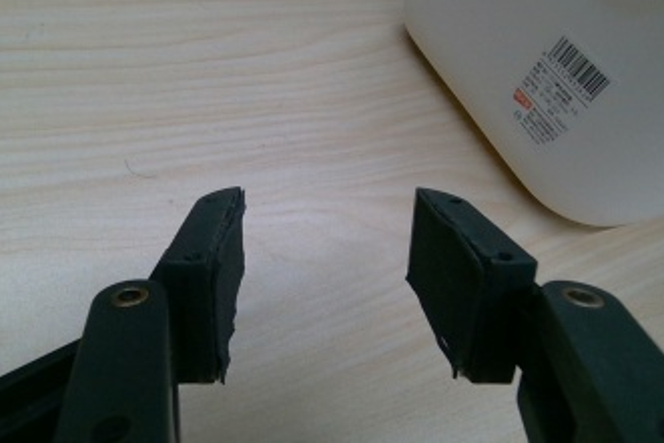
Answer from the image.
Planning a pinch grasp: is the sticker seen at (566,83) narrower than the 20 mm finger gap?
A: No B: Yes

A

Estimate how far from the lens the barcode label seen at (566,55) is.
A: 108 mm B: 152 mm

B

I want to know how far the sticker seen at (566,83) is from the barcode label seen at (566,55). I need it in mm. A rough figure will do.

10 mm

